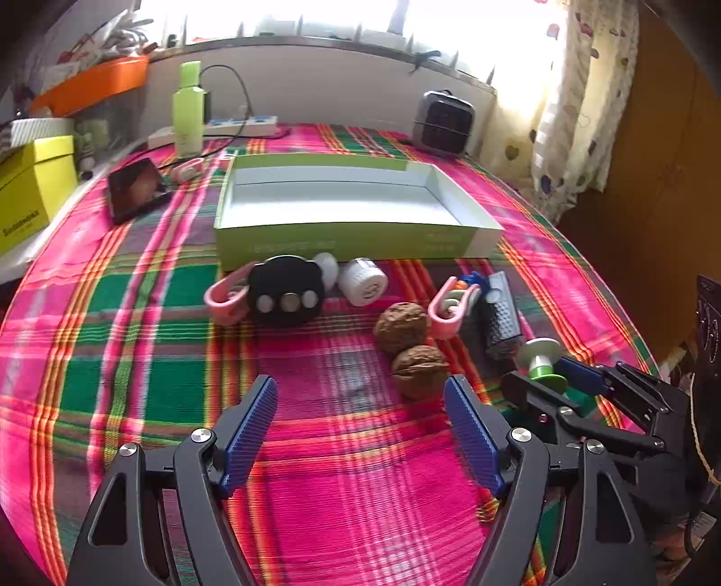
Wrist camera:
### camera to the surface at (509, 162) distance pls
(A) 65 cm (B) 94 cm (C) 134 cm (D) 46 cm
(A)

### camera to the surface at (463, 482) distance pls
(A) 5 cm (B) 3 cm (C) 1 cm (D) 11 cm
(D)

### camera to the surface at (513, 105) distance pls
(A) 35 cm (B) 54 cm (C) 23 cm
(B)

### camera to the surface at (224, 219) distance pls
(A) 30 cm (B) 13 cm (C) 19 cm
(C)

### camera to the surface at (576, 194) distance pls
(A) 22 cm (B) 75 cm (C) 12 cm (D) 41 cm
(B)

### camera to the surface at (420, 123) distance pls
(A) 77 cm (B) 44 cm
(B)

### depth from camera for the surface at (351, 542)
(A) 5 cm (B) 9 cm (C) 15 cm (D) 25 cm
(B)

